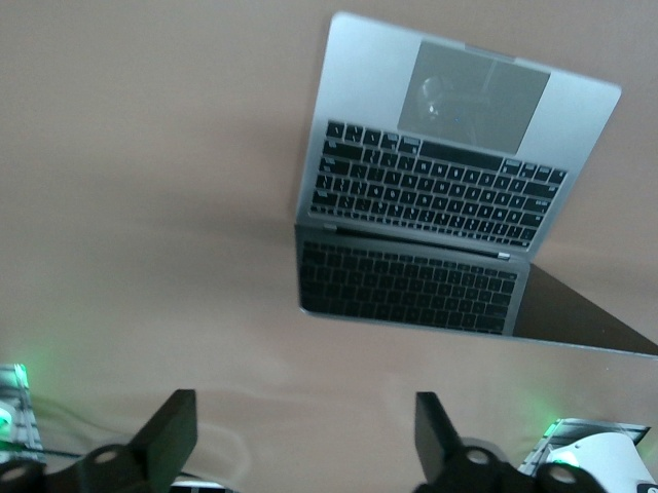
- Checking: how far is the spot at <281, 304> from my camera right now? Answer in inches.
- 19.9 inches
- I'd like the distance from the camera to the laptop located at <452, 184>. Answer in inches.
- 17.2 inches
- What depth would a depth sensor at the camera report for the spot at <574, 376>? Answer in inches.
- 24.4 inches
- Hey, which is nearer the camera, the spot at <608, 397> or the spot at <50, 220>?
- the spot at <50, 220>
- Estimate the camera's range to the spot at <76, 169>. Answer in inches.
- 15.8 inches
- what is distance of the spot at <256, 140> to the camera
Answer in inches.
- 15.8 inches
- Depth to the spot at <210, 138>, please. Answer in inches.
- 15.6 inches
